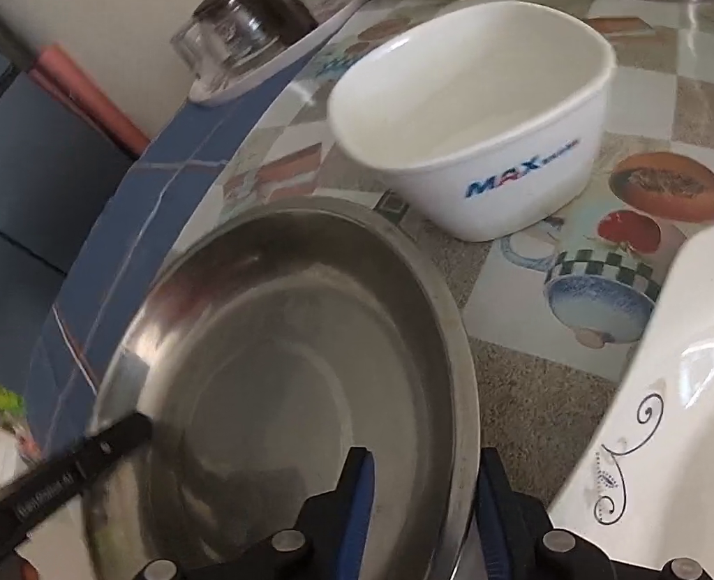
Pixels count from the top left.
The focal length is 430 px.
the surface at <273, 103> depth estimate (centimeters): 36.2
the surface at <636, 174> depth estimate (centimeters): 15.4
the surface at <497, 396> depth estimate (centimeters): 14.2
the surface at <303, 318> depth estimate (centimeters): 20.0
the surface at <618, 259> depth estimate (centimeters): 14.2
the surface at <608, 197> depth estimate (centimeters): 15.7
